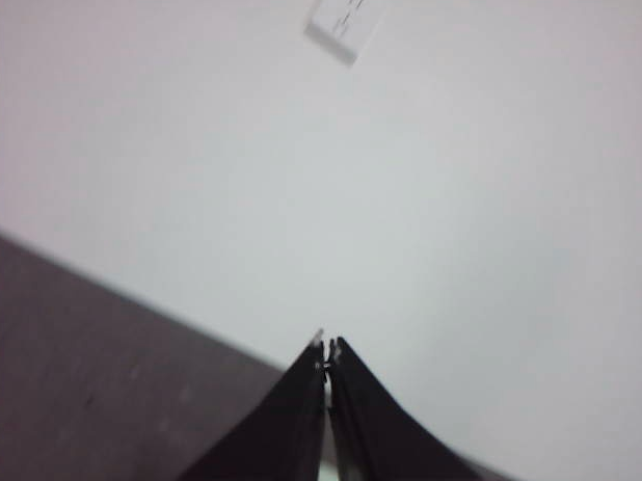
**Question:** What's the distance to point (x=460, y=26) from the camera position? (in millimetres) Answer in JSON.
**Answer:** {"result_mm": 718}

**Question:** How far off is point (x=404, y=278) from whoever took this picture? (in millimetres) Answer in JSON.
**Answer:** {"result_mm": 797}

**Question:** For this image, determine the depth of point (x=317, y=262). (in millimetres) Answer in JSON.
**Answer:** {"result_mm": 766}

